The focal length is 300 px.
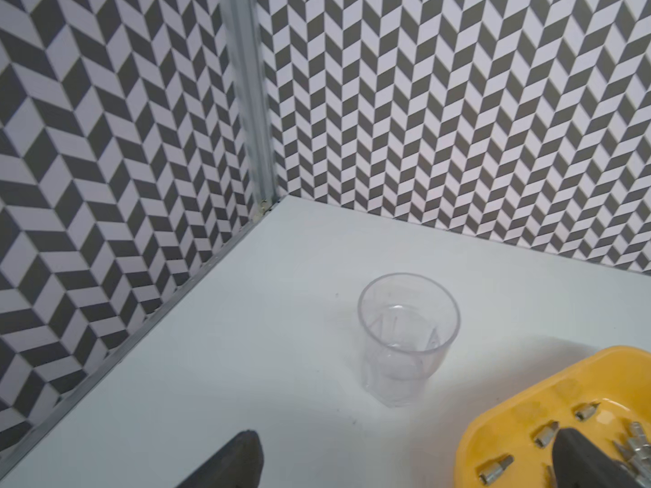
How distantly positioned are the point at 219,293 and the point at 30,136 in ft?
0.634

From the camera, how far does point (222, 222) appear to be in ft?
1.707

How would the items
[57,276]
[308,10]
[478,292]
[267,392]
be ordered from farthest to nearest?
[308,10], [478,292], [57,276], [267,392]

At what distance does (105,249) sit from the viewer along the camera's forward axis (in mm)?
355

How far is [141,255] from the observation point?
1.294 ft

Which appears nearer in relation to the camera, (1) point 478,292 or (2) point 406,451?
(2) point 406,451

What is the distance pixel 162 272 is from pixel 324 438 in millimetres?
293

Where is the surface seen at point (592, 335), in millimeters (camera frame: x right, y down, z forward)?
(330, 106, 321)

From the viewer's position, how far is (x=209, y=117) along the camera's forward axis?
0.458m

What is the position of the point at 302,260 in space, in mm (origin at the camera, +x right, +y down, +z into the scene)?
(-27, 22, 424)

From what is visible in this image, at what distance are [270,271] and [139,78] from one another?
0.231 m

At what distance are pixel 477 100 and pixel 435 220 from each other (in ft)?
0.619

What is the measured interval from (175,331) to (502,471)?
32.7cm

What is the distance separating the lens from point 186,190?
44.3cm

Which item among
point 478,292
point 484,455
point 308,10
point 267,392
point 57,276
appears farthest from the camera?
point 308,10

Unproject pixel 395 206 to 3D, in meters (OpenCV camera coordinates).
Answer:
(0.128, -0.062, 0.530)

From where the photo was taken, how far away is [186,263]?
46.1 cm

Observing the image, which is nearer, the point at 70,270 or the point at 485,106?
the point at 70,270

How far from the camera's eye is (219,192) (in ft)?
1.654

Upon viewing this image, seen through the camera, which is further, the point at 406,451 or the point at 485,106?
the point at 485,106

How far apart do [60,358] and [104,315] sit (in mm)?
47

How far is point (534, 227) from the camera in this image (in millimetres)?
460

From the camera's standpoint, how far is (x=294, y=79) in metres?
0.479
